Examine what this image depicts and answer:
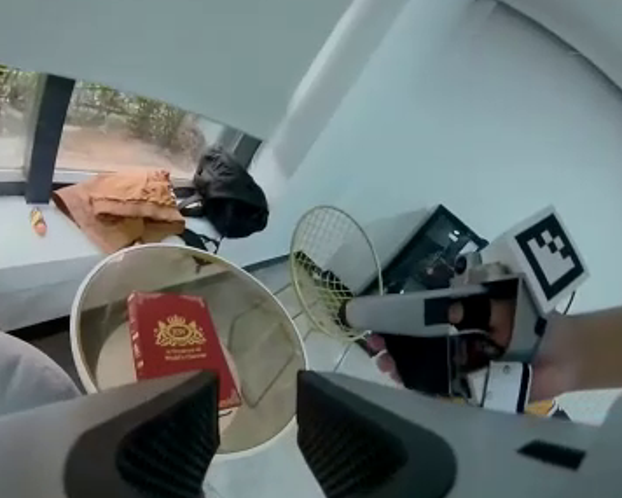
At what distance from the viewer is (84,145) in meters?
0.666

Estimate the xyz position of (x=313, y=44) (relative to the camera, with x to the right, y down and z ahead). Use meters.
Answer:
(0.047, -0.863, 0.957)

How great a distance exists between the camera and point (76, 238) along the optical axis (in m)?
0.535

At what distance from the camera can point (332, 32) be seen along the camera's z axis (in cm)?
98.9

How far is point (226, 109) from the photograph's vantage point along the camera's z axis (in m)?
0.841

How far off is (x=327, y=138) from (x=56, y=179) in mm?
1085

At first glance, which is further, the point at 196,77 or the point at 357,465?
the point at 196,77

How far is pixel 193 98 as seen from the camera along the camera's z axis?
0.703m

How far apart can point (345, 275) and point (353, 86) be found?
144.4cm

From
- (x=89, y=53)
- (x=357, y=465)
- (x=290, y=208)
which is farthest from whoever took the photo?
(x=290, y=208)

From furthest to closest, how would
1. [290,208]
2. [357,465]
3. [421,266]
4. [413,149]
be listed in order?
[413,149] > [421,266] > [290,208] > [357,465]

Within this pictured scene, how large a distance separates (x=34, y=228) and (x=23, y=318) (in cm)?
27.1

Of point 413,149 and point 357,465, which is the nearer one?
point 357,465

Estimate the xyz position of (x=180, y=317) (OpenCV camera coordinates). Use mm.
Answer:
(-257, 140, 472)

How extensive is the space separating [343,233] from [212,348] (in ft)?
5.639

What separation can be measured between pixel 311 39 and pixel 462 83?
4.509ft

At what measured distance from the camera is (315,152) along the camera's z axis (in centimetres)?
118.0

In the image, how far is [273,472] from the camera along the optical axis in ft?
2.524

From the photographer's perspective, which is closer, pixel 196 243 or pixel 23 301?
pixel 23 301

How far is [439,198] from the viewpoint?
1.863m

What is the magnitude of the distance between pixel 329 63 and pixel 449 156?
1182 mm

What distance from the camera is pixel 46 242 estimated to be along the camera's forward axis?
0.461m

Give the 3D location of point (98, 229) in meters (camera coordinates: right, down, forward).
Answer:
(-0.587, -0.055, 0.581)
